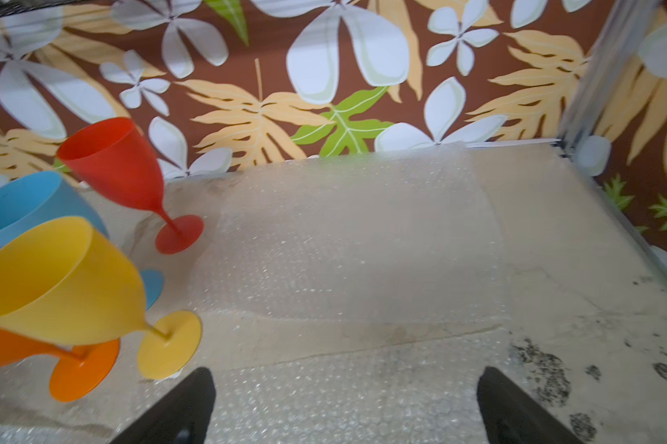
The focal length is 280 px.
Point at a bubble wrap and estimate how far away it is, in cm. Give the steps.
Position in the image: (357, 239)
Edge pixels: (206, 234), (499, 234)
Apparent span = 499 - 206 = 293 px
Actual span: about 42.5 cm
Depth = focal length * actual span / apparent span = 280 * 42.5 / 293 = 40.6 cm
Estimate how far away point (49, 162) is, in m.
0.558
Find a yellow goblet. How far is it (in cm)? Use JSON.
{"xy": [58, 288], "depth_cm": 18.5}
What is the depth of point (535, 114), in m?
0.476
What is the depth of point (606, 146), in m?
0.437
